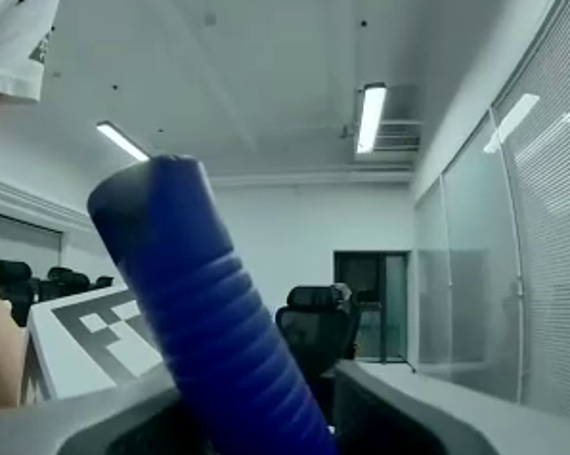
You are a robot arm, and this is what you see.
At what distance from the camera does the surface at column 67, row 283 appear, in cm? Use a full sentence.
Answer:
The distance between the lens and the surface at column 67, row 283 is 296.0 cm.
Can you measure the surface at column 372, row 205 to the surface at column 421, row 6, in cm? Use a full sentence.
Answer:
From the surface at column 372, row 205 to the surface at column 421, row 6 it is 292.9 cm.
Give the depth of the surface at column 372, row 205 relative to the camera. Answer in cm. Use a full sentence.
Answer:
In camera coordinates, the surface at column 372, row 205 has a depth of 456.7 cm.
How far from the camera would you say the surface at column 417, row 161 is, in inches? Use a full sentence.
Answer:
In camera coordinates, the surface at column 417, row 161 has a depth of 153.0 in.
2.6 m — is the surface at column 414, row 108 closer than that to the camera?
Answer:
No.
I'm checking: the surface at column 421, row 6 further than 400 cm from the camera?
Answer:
No.
